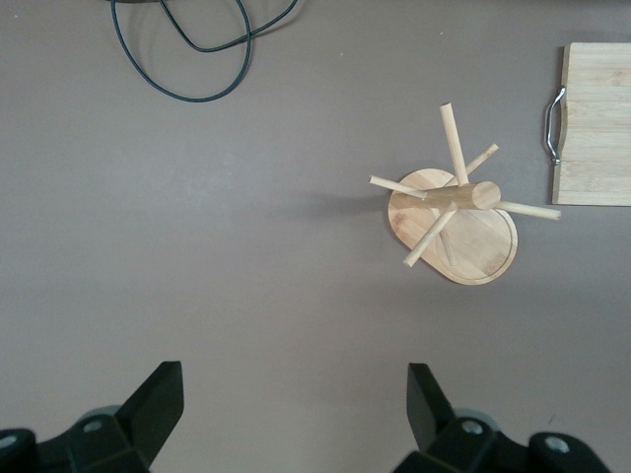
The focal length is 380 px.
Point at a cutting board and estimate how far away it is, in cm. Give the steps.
Pixel: (593, 172)
Edges: (591, 43), (591, 204)
Span in the image = 204 - 43 = 161 px
Real span ≈ 23.7 cm
Distance = focal length * real span / span in the image = 380 * 23.7 / 161 = 55.9 cm
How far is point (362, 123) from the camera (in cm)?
60.0
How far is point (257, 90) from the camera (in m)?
0.60
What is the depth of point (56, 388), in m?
0.66
